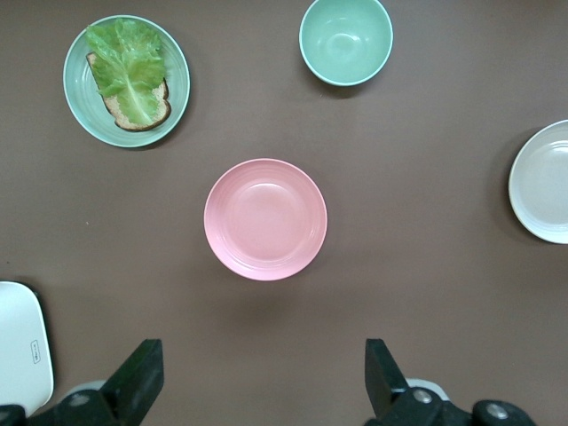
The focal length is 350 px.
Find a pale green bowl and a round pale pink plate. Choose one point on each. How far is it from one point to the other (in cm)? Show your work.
Pale green bowl: pixel (346, 35), depth ≈ 52.7 cm
Round pale pink plate: pixel (264, 208), depth ≈ 57.0 cm
Difference across the image ≈ 29.5 cm
Depth difference = 57.0 - 52.7 = 4.3 cm
Total distance = √(difference across the image² + depth difference²) = √(29.5² + 4.3²) = 29.8 cm
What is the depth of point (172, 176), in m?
0.572
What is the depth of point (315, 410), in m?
0.611
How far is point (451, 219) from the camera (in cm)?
56.9
